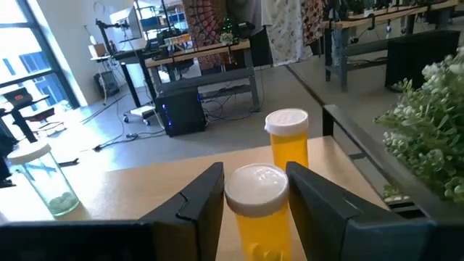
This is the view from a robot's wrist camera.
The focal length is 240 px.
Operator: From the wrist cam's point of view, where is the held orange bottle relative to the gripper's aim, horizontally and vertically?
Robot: 0.3 centimetres left, 0.6 centimetres down
